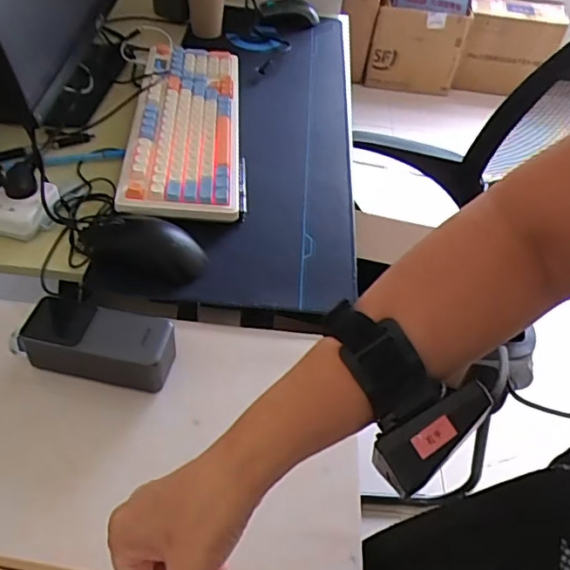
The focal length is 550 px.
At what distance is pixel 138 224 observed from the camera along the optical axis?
60.0cm

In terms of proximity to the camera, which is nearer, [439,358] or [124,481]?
[439,358]

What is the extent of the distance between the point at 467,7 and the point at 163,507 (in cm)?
258.2

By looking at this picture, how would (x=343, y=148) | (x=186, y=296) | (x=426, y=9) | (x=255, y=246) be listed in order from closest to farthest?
(x=186, y=296) → (x=255, y=246) → (x=343, y=148) → (x=426, y=9)

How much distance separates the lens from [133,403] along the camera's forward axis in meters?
0.513

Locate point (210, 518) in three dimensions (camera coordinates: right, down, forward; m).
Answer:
(-0.038, 0.119, 0.280)

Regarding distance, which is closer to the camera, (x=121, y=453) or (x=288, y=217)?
(x=121, y=453)

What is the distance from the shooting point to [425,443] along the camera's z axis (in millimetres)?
288

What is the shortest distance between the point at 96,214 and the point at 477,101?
233.0cm

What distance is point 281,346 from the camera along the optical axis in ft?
1.882

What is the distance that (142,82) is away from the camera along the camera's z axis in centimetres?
85.5

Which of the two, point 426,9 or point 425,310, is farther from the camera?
point 426,9

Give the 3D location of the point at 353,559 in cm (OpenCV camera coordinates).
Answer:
(5.4, 21.6, 43.2)

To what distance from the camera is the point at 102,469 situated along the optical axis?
0.477 m

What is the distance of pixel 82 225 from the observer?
24.58 inches

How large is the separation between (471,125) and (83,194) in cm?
198.7

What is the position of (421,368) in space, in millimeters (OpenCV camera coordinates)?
(73, 45, 295)

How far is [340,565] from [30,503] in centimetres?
25.6

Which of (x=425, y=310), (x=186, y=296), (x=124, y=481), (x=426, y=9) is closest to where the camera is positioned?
(x=425, y=310)

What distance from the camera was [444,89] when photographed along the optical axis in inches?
100.66

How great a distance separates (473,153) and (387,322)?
34.94 inches

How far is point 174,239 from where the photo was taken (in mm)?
603

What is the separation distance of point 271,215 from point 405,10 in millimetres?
1962
